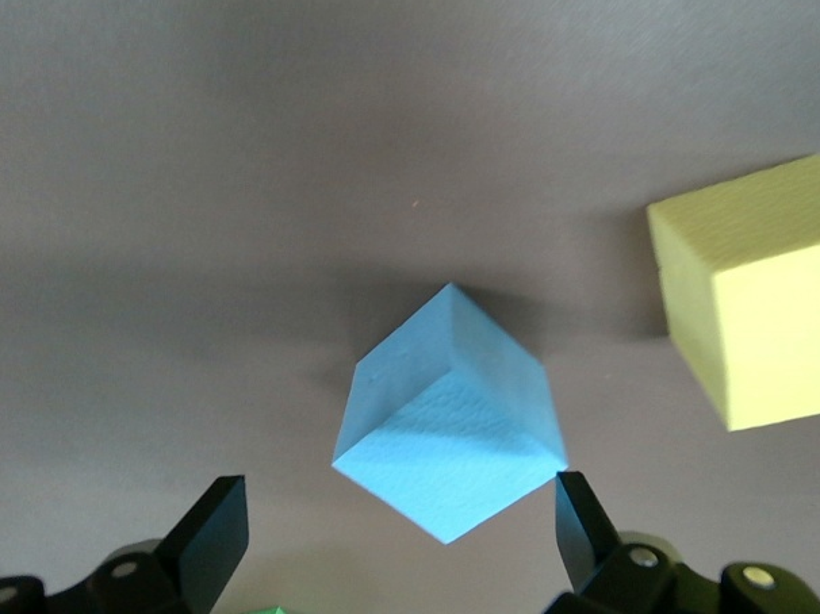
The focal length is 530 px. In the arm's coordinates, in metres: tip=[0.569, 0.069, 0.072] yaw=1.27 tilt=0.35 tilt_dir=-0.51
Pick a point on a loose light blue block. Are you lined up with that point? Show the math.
Loose light blue block: pixel (447, 417)
Where the gripper would land: (407, 445)
Gap right in the image ≈ 0.014 m
Gap up in the image ≈ 0.013 m
Image right, in the arm's axes = (cos(yaw), sin(yaw)) = (cos(1.27), sin(1.27)) = (0.296, 0.955)
Image up, in the arm's axes = (-sin(yaw), cos(yaw)) = (-0.955, 0.296)
Move = gap right · image right + gap up · image up = 0.014 · (0.296, 0.955) + 0.013 · (-0.955, 0.296) = (-0.008, 0.017) m
Goal = tip + move = (0.569, 0.069) + (-0.008, 0.017) = (0.561, 0.086) m
Length of the move = √((-0.008)² + 0.017²) = 0.019 m
Lined up (within 0.02 m)? 0.019 < 0.02, so yes
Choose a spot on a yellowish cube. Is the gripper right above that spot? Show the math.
Yellowish cube: pixel (763, 291)
Where the gripper would land: (407, 445)
Gap right in the image ≈ 0.102 m
Gap up in the image ≈ 0.061 m
Image right, in the arm's axes = (cos(yaw), sin(yaw)) = (cos(1.27), sin(1.27)) = (0.296, 0.955)
Image up, in the arm's axes = (-sin(yaw), cos(yaw)) = (-0.955, 0.296)
Move = gap right · image right + gap up · image up = 0.102 · (0.296, 0.955) + 0.061 · (-0.955, 0.296) = (-0.028, 0.115) m
Goal = tip + move = (0.569, 0.069) + (-0.028, 0.115) = (0.541, 0.184) m
Length of the move = √((-0.028)² + 0.115²) = 0.118 m
Lined up (within 0.02 m)? 0.118 ≥ 0.02, so no
